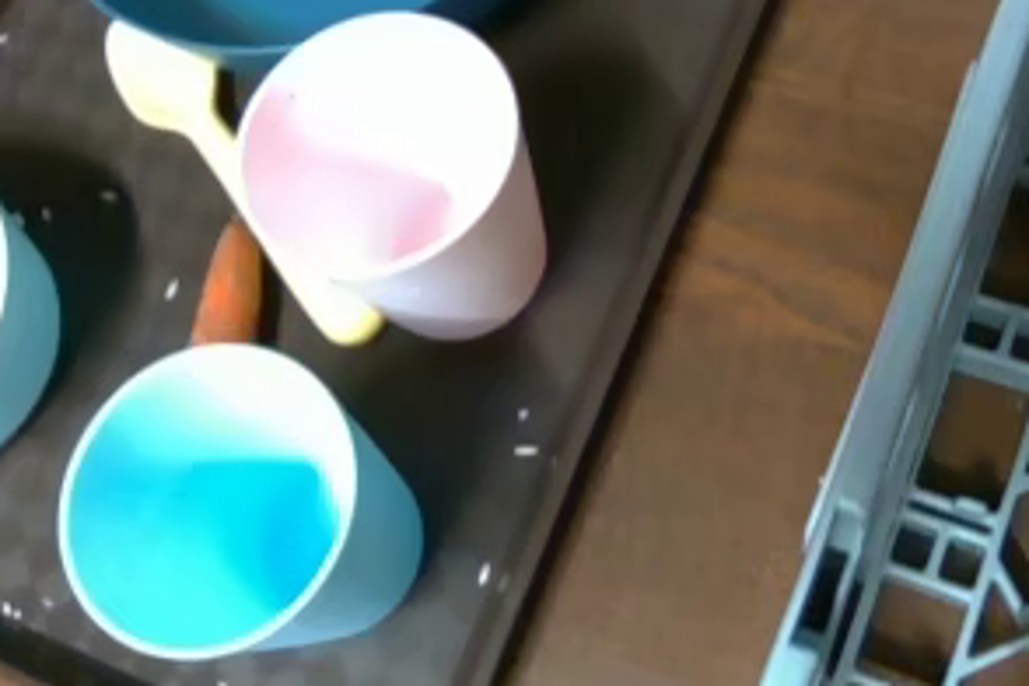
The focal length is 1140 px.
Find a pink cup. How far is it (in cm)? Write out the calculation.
Position in the image: (379, 141)
Opposite edges: (359, 17), (416, 330)
Span in the image = √((416 - 359)² + (330 - 17)²) = 318 px
Actual span ≈ 8.7 cm
Distance from the camera = focal length · actual span / span in the image = 1140 · 8.7 / 318 = 31.2 cm
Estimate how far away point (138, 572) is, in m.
0.289
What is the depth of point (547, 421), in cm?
35.4
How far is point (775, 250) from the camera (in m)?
0.362
